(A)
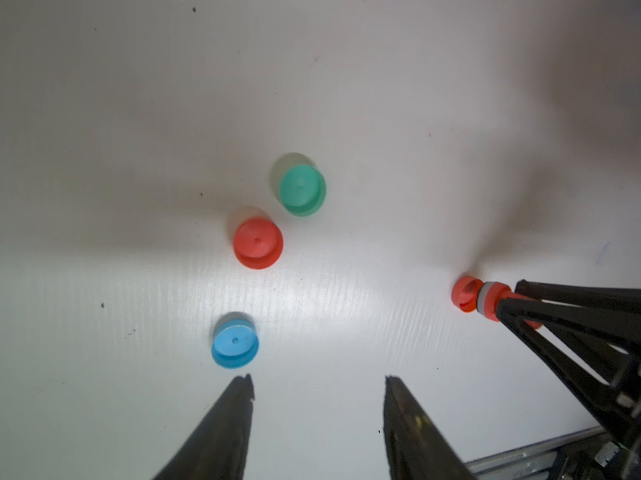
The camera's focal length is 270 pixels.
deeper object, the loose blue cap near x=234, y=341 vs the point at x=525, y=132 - the point at x=525, y=132
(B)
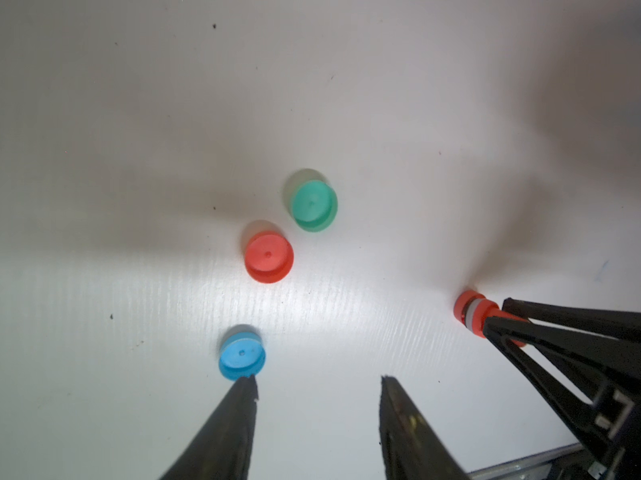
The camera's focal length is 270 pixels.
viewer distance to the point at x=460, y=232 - 196 mm
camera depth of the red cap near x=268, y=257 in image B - 148 mm
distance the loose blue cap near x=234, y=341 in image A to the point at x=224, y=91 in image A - 125 mm
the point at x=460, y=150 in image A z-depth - 181 mm
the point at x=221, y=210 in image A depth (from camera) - 139 mm
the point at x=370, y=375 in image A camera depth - 205 mm
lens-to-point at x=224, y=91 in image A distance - 127 mm
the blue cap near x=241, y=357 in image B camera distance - 158 mm
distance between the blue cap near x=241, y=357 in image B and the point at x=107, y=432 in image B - 79 mm
